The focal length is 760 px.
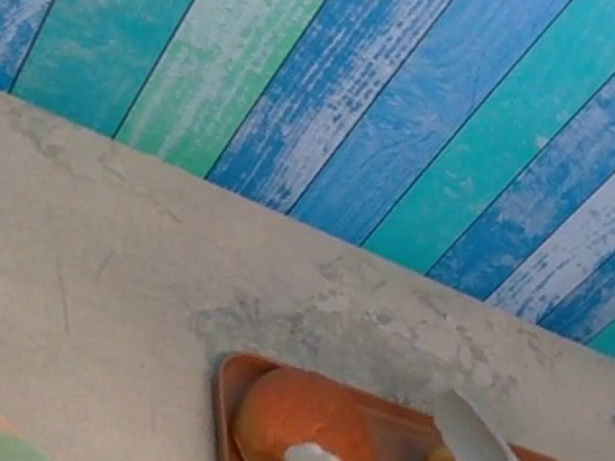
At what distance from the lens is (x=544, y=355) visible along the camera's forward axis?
85.3 cm

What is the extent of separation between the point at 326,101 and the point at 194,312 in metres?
0.250

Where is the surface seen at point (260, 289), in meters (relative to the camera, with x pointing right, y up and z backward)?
(-0.038, -0.048, -0.612)

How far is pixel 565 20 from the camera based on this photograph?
688 millimetres

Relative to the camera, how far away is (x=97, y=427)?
1.366 feet

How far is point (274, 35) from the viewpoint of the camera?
641 millimetres

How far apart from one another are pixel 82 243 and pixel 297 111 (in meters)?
0.252

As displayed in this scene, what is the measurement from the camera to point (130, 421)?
0.434m

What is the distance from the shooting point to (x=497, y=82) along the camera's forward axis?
71.4 centimetres

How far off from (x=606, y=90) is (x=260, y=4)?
350mm

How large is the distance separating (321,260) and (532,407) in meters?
0.259

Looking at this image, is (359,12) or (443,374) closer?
(359,12)

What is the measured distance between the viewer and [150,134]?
2.202 feet

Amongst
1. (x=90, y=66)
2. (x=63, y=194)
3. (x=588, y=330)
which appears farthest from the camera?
(x=588, y=330)

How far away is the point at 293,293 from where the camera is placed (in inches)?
25.18

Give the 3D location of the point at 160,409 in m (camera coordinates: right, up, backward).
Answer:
(-0.090, -0.109, -0.453)

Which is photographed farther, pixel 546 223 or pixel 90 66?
pixel 546 223

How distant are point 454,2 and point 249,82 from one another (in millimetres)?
187

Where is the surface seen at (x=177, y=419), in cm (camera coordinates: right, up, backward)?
(-8.0, -11.6, -45.7)

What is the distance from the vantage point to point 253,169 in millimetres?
716

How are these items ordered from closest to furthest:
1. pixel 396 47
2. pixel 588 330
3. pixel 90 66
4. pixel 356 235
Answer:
1. pixel 90 66
2. pixel 396 47
3. pixel 356 235
4. pixel 588 330

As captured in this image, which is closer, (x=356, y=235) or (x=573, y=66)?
(x=573, y=66)

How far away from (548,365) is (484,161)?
246 mm
